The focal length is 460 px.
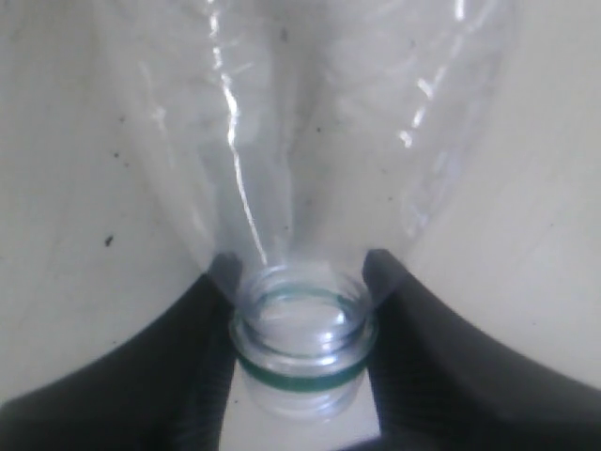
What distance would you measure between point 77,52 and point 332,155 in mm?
63

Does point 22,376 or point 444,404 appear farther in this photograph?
point 22,376

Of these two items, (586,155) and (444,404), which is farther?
(586,155)

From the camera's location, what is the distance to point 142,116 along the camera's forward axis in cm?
10.7

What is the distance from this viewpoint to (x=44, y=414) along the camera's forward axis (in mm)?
57

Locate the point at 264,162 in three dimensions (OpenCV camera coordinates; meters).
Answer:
(-0.009, -0.011, 0.115)

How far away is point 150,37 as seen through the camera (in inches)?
4.00

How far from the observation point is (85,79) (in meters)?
0.102

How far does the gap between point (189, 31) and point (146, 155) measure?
0.030 m

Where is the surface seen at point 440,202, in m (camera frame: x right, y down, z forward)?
(0.041, -0.001, 0.133)

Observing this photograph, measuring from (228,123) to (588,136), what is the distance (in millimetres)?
103

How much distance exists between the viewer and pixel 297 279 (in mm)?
122

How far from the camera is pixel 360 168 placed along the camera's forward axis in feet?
0.406

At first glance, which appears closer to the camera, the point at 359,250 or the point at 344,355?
the point at 344,355

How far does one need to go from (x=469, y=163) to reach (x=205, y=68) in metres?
0.076

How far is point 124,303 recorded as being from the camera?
4.92 inches

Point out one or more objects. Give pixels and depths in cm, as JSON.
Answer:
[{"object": "bottle", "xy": [311, 141], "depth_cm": 11.8}]

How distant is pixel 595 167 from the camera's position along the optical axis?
0.139 m
